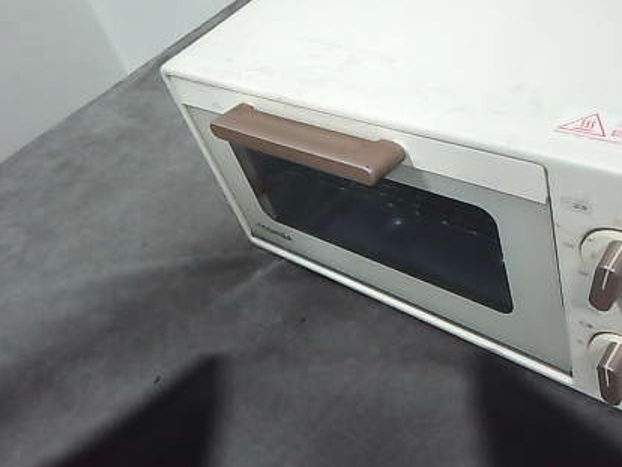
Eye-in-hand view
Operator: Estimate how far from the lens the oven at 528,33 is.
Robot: Roughly 0.361 metres from the viewpoint.
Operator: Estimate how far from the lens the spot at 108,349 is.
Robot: 0.586 metres.
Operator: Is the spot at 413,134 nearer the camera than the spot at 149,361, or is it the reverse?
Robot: The spot at 413,134 is closest.
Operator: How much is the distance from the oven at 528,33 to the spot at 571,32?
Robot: Around 0.023 metres.
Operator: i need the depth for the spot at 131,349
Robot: The camera is 0.578 metres from the spot at 131,349.
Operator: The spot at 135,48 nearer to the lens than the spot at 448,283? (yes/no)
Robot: no
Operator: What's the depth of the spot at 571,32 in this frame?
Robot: Looks like 0.348 metres.
